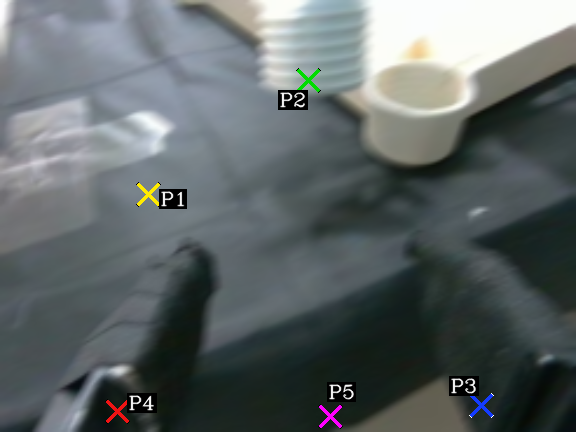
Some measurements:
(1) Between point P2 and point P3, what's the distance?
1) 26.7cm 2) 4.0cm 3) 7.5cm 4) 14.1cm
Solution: 4
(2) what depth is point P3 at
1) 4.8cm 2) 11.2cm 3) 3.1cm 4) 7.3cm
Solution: 4
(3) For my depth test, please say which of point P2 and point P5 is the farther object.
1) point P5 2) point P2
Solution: 1
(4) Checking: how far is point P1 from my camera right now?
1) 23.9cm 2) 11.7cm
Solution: 1
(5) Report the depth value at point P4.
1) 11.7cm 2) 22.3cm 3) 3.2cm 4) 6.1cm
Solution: 4
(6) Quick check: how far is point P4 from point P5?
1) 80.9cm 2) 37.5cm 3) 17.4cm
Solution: 3
